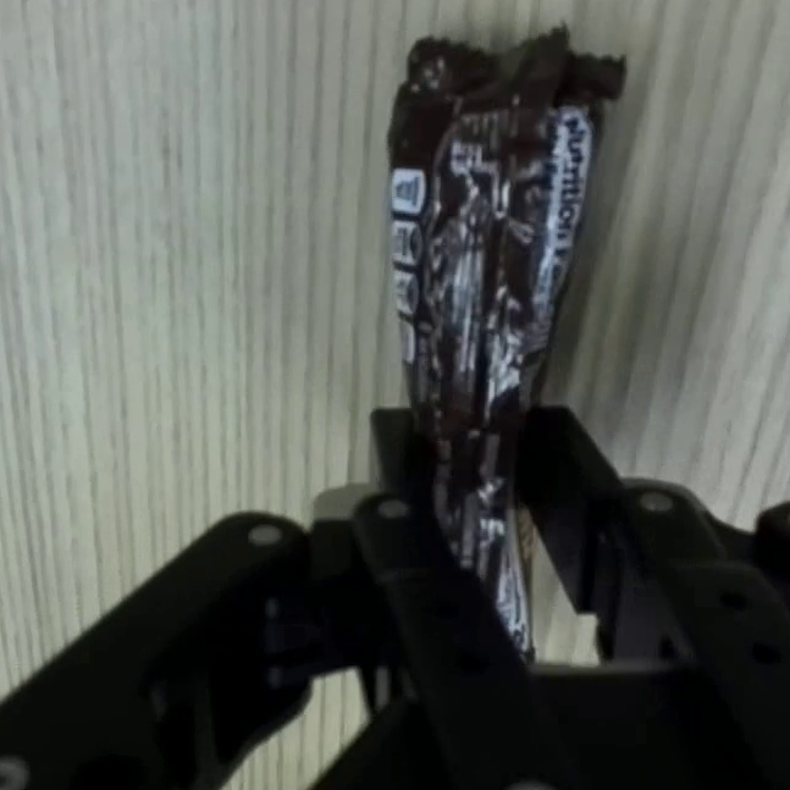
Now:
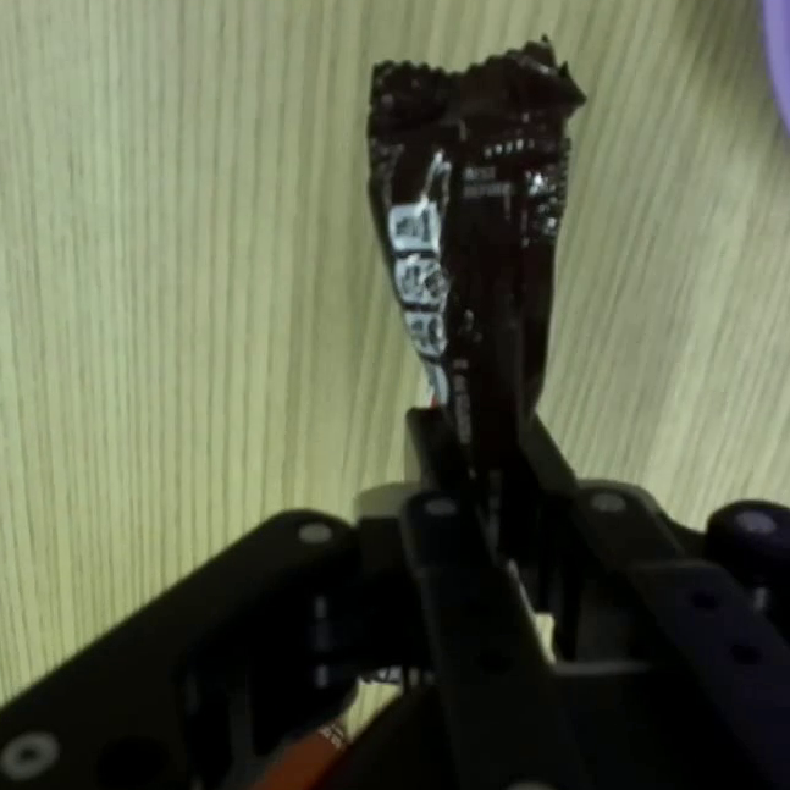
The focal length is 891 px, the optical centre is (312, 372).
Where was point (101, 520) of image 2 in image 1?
hidden
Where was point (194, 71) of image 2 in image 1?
[339, 10]
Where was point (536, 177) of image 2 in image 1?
moved
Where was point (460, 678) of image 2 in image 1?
on the gripper
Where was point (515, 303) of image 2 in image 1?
moved
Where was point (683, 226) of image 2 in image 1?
out of view
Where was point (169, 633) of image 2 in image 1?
on the gripper
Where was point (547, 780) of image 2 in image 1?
on the gripper
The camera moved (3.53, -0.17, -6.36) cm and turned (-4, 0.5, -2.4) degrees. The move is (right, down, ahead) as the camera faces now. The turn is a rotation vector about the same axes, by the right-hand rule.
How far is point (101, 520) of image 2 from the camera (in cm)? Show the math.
In image 1: hidden, so can't triangulate
Estimated depth ≈ 28.6 cm
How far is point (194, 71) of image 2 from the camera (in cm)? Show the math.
In image 1: (339, 10)
Lens distortion: small
Corrected for the turn = (339, 10) rotated by (4, -0.5, 2.4) degrees = (349, -63)
Parallax in x = 349 - 194 = 155 px
Pixels from centre = 349 - 312 = 37 px
Depth = (focal length × move right - pixels from centre × move ahead) / parallax = (891 × 3.53 - 37 × (-6.36)) / 155 = (3145.23 - (-235.32)) / 155 = 3380.55 / 155 = 21.8 cm
